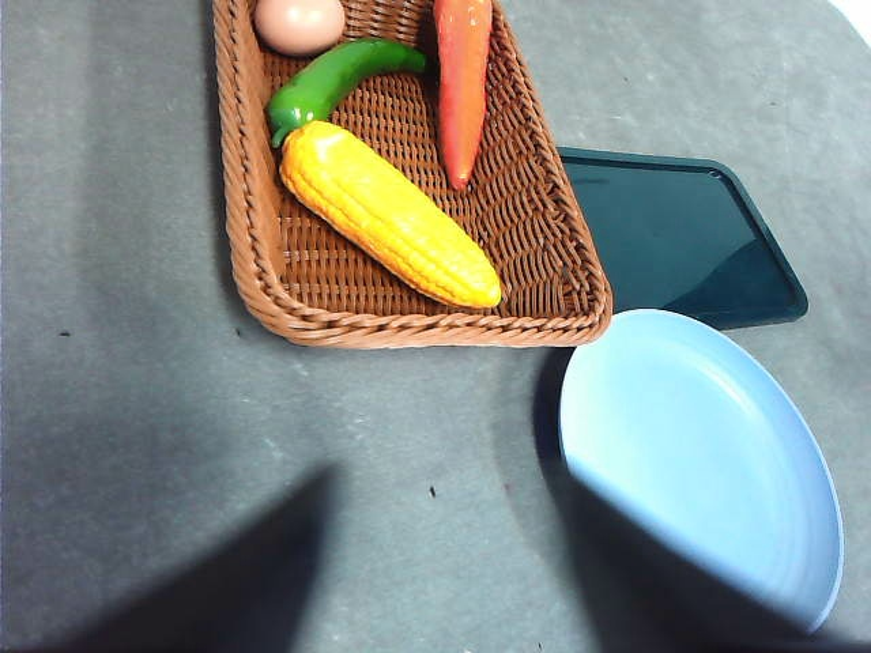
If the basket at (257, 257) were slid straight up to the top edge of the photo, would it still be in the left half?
Yes
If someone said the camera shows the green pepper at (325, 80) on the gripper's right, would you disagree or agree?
Disagree
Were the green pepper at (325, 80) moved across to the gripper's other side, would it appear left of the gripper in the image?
No
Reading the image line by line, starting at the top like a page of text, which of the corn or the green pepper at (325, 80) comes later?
The corn
